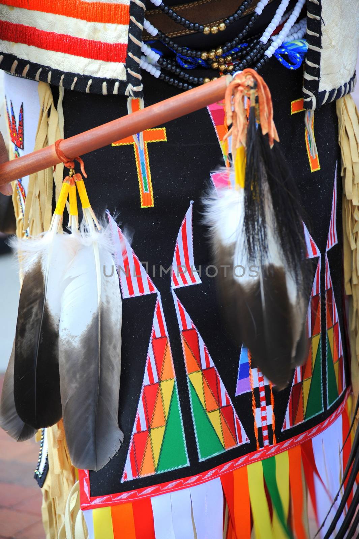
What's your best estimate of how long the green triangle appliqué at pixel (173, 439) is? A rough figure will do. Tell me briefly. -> It comes to about 107 mm.
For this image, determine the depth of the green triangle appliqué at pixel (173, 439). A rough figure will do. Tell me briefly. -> Close to 1070 mm.
